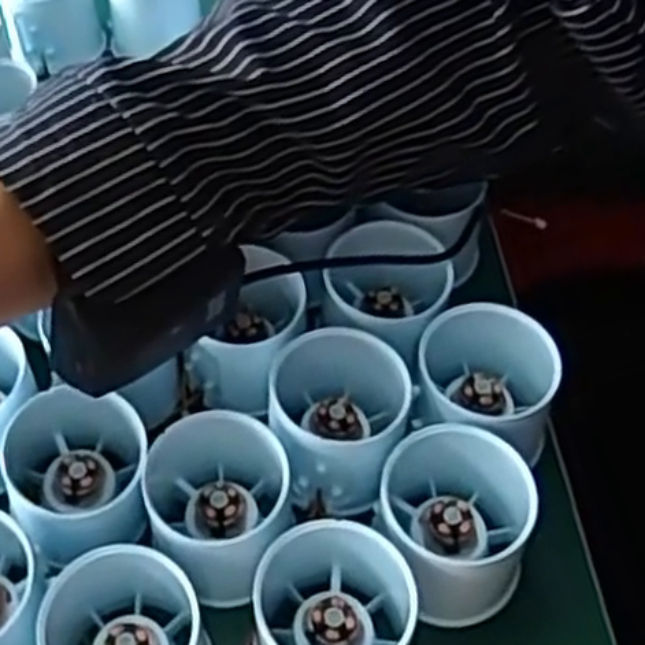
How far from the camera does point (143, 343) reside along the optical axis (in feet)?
0.994

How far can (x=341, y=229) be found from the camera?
40.9 centimetres

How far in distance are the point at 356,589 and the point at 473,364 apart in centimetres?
10.7

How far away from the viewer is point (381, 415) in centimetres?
40.1

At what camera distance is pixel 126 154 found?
0.306 m

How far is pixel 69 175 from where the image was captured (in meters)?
0.296

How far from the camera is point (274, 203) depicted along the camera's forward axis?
0.364m

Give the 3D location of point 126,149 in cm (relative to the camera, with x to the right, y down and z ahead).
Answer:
(-6.3, -5.6, 30.7)

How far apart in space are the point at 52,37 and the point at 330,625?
36.0 centimetres

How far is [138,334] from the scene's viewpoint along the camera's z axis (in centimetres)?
30.1

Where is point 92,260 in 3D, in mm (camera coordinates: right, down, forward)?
(-70, -19, 292)

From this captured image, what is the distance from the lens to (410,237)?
41.3 centimetres

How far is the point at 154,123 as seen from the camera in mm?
314

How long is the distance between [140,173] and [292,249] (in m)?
0.108

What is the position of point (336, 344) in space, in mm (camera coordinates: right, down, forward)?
(4, 8, 382)
